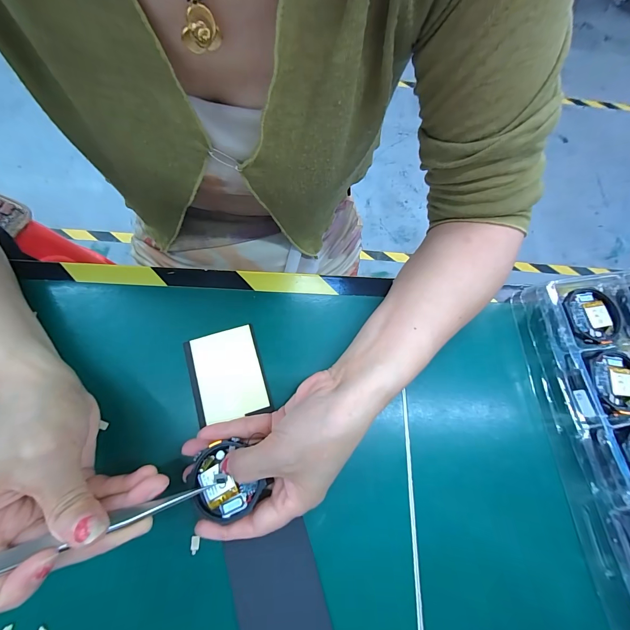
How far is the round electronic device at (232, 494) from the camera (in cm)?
20.4
